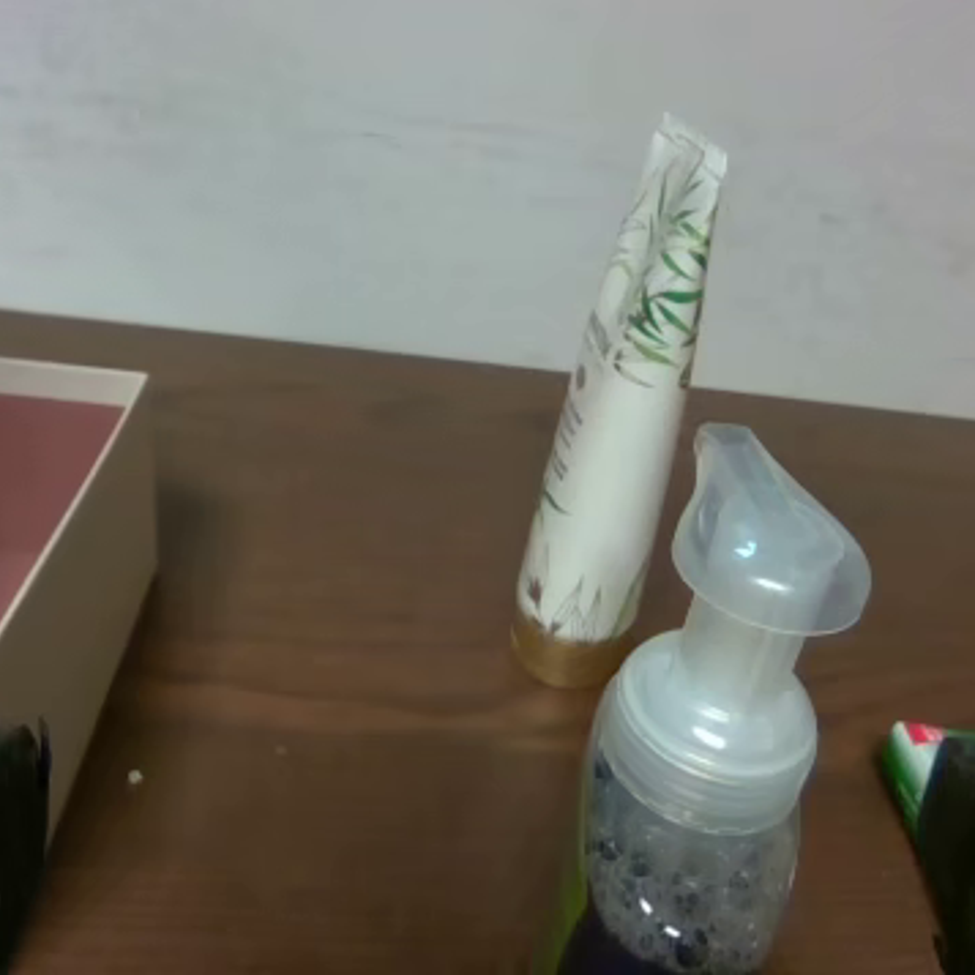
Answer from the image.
the bottle seen at (703, 727) along-axis offset from the fingertips: 6 cm
the white leaf-printed tube seen at (583, 574) fingertip range: 23 cm
TCP lateral offset to the bottle seen at (703, 727): right by 4 cm
